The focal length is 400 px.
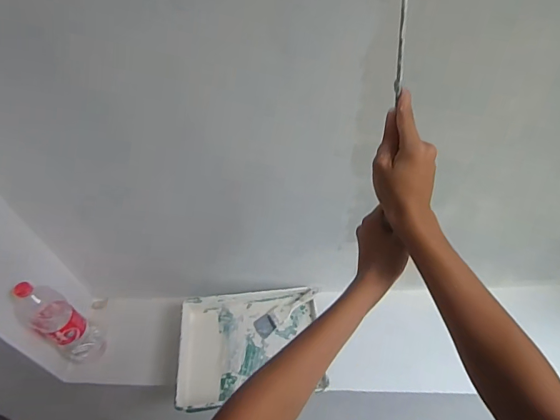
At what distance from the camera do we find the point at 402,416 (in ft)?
4.460

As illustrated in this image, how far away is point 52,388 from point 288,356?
1.383 m

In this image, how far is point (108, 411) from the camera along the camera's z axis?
4.770 ft

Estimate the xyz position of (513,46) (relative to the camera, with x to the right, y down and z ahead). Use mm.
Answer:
(356, -248, 600)

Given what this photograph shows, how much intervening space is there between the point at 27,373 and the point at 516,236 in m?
1.586

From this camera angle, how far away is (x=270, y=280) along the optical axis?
3.205 feet

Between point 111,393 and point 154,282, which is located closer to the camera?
point 154,282

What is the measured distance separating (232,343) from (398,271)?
0.686m

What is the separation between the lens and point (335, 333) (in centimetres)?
45.0

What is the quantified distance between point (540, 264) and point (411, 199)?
2.607 ft

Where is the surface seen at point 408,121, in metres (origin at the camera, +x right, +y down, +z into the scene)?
(0.138, -0.095, 0.425)

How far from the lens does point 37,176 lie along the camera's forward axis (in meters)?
0.906

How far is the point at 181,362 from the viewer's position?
1.005 m

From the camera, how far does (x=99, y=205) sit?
103.1 cm

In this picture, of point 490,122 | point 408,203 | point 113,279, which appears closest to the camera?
point 408,203

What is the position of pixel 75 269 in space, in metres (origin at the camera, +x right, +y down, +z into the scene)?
(-0.523, 0.154, 1.064)

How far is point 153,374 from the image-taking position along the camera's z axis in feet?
3.415

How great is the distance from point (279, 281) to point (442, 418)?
0.859 metres

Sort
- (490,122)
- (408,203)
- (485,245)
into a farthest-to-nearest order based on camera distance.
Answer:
(485,245)
(490,122)
(408,203)

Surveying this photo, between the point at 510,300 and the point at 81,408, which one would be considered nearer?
the point at 510,300

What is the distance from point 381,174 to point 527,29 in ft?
1.207

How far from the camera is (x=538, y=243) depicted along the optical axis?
0.975 m
